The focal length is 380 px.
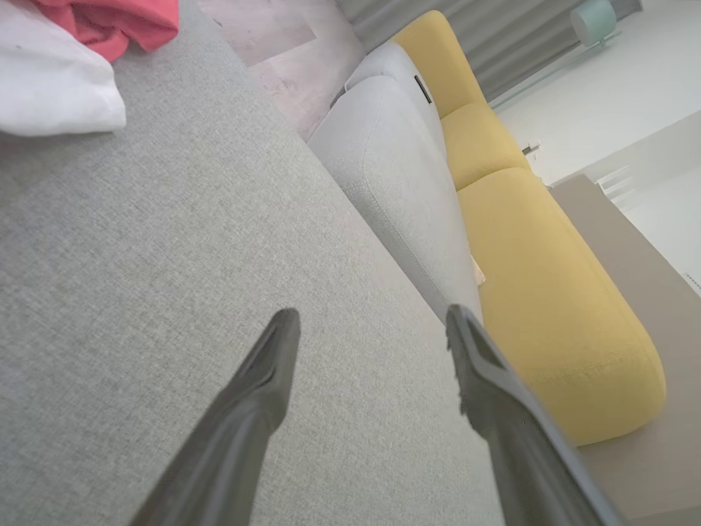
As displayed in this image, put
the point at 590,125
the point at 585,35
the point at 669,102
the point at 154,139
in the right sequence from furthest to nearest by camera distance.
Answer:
the point at 585,35, the point at 590,125, the point at 669,102, the point at 154,139

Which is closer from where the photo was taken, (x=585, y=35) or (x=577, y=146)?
(x=577, y=146)

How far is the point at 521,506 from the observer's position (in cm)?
5.9

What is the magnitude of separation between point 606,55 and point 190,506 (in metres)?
3.729

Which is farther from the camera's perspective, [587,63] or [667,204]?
[587,63]

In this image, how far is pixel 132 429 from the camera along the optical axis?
147mm

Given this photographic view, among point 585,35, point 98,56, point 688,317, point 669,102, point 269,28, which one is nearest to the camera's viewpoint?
point 98,56

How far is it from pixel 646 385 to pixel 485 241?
2.213 ft

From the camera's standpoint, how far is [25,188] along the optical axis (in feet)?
0.504

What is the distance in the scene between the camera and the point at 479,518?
0.337 m

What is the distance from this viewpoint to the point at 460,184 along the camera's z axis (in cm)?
180.5

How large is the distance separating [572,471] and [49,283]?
177mm

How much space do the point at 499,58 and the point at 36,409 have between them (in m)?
4.051

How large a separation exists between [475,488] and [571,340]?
2.005ft

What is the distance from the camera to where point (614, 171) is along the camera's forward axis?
1.819m

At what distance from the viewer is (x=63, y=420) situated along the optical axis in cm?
13.2

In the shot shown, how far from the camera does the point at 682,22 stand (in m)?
2.454

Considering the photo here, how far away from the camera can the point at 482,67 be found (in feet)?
11.358

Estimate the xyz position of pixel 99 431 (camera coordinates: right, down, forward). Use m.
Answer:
(-0.093, 0.062, 0.139)

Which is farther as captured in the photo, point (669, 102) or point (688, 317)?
point (669, 102)

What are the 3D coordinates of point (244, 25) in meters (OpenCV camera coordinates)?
(-0.382, -0.859, 1.415)

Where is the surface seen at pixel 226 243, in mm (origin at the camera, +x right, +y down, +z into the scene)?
(-74, -11, 230)

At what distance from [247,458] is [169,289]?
0.461 ft
